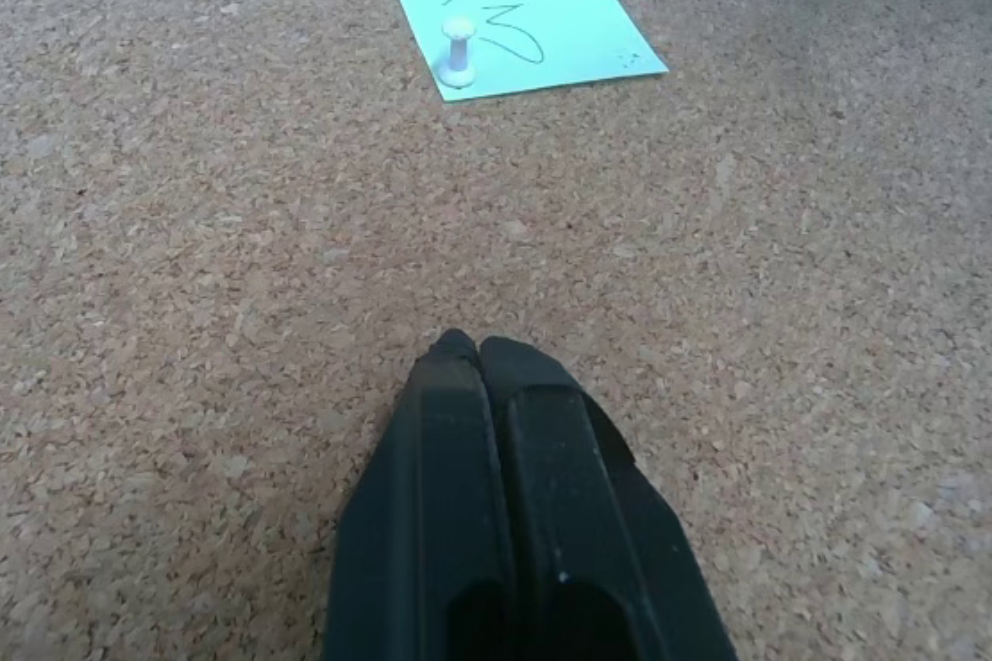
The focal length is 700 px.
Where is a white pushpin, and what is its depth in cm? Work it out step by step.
Pixel: (454, 70)
Opposite edges: (456, 16), (456, 86)
Span in the image = 86 - 16 = 70 px
Actual span ≈ 1.4 cm
Depth = focal length * actual span / span in the image = 700 * 1.4 / 70 = 14.0 cm
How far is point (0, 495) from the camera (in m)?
0.091
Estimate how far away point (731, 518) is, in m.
0.096
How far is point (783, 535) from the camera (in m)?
0.095
